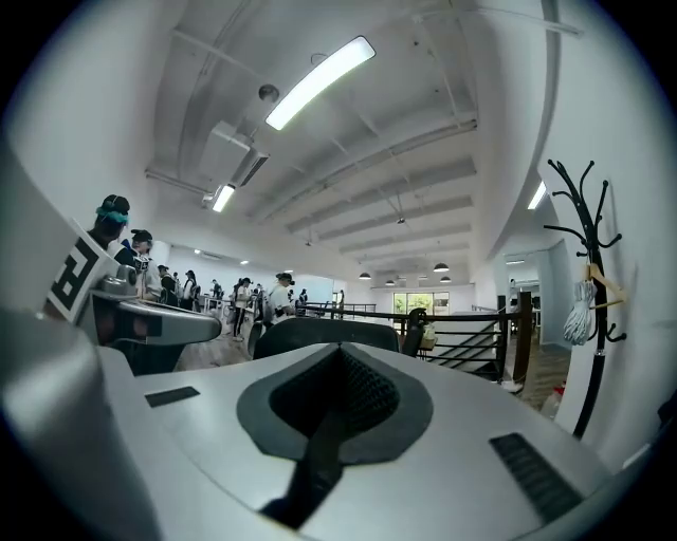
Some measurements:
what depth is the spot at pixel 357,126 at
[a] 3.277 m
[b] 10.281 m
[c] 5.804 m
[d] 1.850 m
d
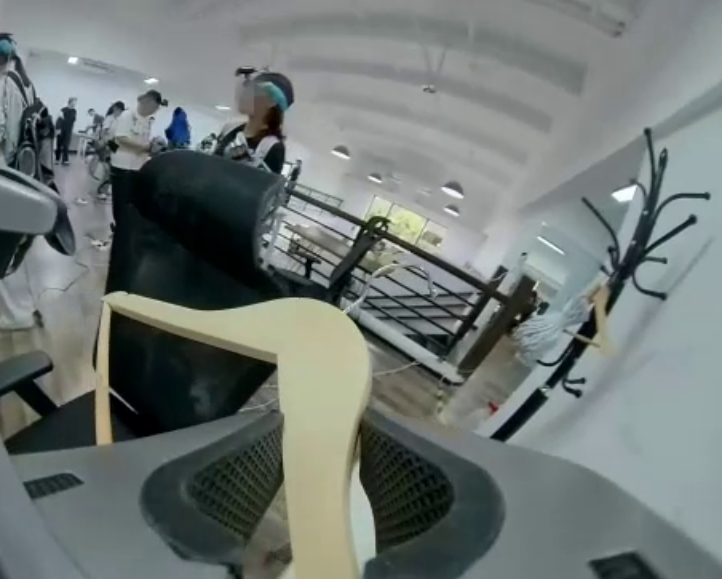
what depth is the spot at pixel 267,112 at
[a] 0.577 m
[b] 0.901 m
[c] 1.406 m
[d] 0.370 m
b
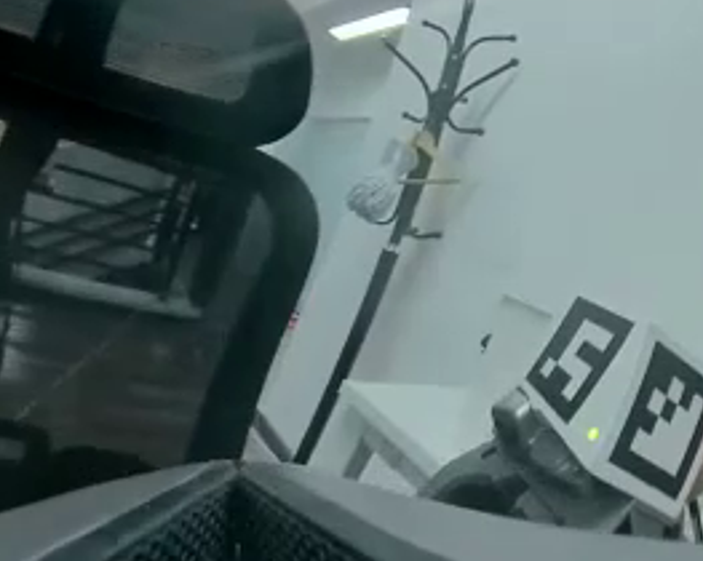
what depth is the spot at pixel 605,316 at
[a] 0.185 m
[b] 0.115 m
a
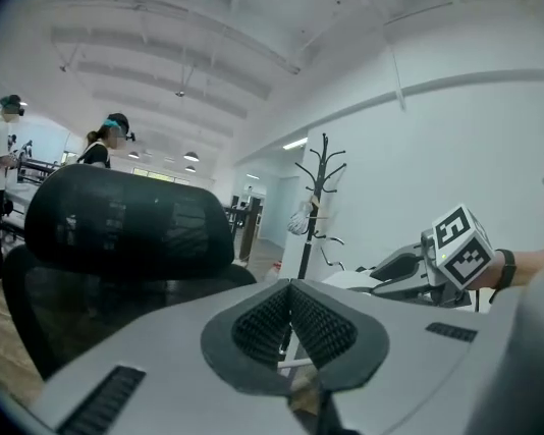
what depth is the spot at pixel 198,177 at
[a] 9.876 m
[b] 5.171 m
b
